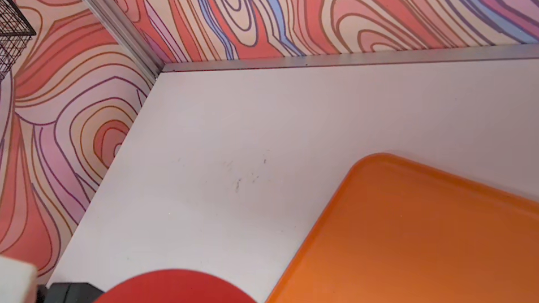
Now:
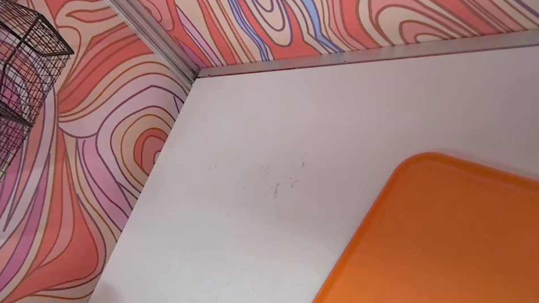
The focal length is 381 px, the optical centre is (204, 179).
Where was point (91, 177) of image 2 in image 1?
[48, 167]
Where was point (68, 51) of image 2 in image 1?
[30, 32]
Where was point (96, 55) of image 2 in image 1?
[58, 40]
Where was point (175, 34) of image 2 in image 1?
[140, 26]
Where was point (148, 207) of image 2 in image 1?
[108, 200]
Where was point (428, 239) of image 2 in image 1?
[379, 234]
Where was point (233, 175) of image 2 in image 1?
[196, 169]
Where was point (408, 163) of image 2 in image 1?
[363, 162]
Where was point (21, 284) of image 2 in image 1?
out of view
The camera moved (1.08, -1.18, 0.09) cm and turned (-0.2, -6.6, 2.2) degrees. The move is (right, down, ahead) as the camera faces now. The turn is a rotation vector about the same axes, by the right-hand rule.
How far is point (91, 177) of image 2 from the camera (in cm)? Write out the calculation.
In image 1: (48, 167)
Lens distortion: small
With the camera's turn undone = (48, 167) rotated by (0.2, 6.6, -2.2) degrees = (97, 171)
Disparity in x = 97 − 91 = 6 px, too small to triangulate
Depth by eye ≈ 77.3 cm
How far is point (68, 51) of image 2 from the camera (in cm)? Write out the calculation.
In image 1: (30, 32)
Lens distortion: small, but non-square pixels can throw off triangulation
Depth by eye ≈ 56.2 cm
